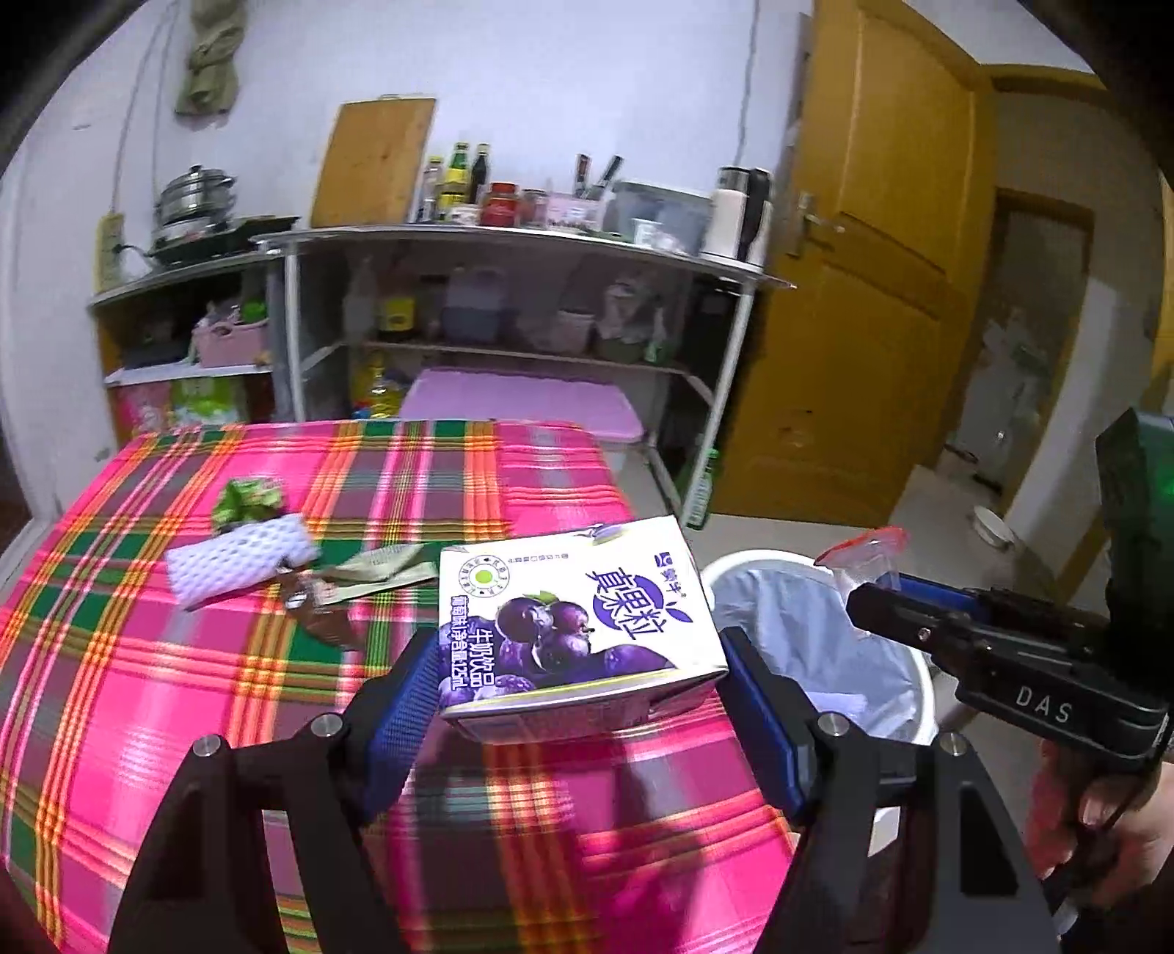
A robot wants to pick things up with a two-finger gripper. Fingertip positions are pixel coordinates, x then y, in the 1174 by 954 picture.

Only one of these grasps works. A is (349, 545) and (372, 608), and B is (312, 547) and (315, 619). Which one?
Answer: A

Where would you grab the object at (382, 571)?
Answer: [[367, 541], [370, 604]]

